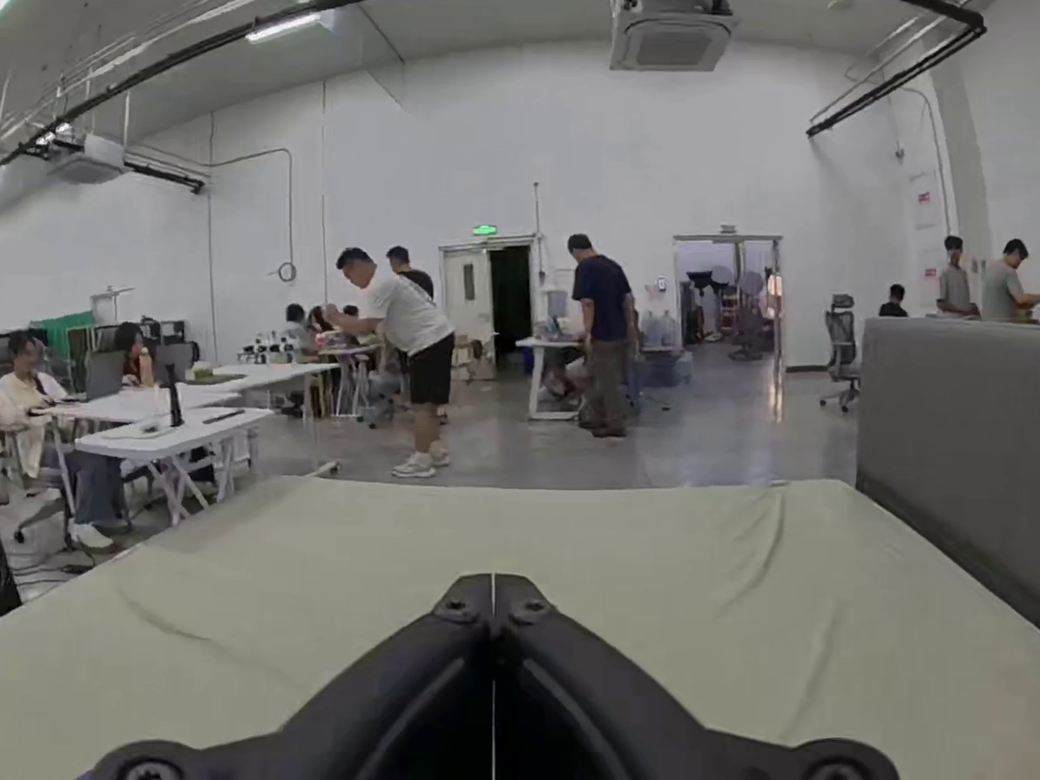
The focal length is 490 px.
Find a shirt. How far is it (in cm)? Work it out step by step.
Location: (597, 280)
Edges: (599, 340), (603, 256)
Apparent span = sqrt((603 - 599)^2 + (340 - 256)^2) = 84 px
Actual span ≈ 69.5 cm
Depth = focal length * actual span / apparent span = 490 * 69.5 / 84 = 405.4 cm
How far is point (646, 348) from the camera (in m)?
6.358
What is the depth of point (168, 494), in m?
1.483
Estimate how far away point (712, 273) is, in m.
7.044
